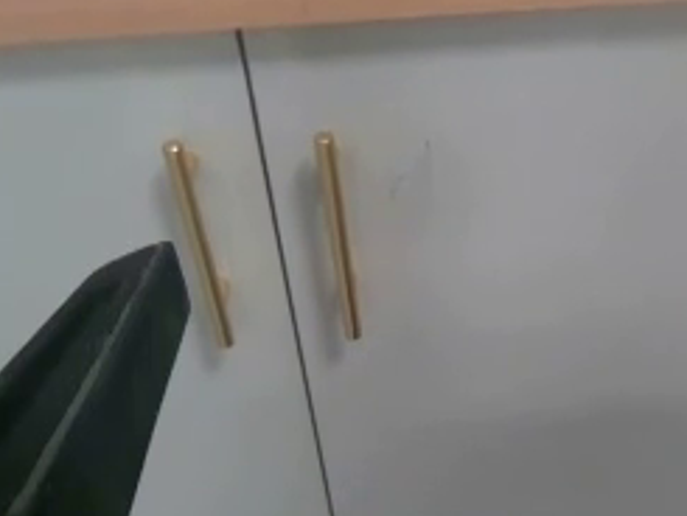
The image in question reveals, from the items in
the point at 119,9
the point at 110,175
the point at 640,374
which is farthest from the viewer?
the point at 640,374

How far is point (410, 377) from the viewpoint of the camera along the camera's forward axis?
0.597 meters

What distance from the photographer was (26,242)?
0.519 metres

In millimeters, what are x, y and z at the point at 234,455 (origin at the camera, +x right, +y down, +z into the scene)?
(-74, 137, 638)

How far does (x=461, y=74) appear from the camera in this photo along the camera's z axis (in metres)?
0.459

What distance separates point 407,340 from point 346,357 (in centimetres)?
4.1

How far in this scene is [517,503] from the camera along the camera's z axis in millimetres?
690

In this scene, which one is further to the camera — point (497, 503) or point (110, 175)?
point (497, 503)

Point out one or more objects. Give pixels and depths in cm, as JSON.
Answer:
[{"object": "cabinet doors", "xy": [545, 298], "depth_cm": 56.0}]

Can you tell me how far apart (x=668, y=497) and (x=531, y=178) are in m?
0.346

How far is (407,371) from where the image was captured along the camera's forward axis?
593 mm

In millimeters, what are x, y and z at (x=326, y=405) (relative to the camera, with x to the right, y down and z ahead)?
(-10, 98, 611)

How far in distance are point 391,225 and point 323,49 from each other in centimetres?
11.3

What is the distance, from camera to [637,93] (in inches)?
18.47

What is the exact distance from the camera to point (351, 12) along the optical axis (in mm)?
431

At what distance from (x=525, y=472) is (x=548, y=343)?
0.441 ft

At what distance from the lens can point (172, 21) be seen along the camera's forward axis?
0.434 m

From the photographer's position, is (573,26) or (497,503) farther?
(497,503)
